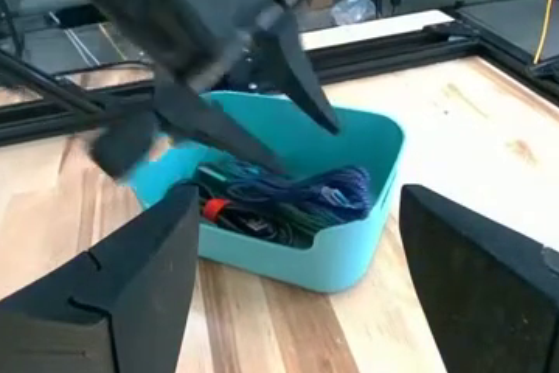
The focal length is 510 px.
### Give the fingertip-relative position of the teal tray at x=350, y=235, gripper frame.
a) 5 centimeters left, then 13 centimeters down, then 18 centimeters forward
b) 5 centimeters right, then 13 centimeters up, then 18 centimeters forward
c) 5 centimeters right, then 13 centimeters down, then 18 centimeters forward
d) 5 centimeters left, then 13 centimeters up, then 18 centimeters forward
c

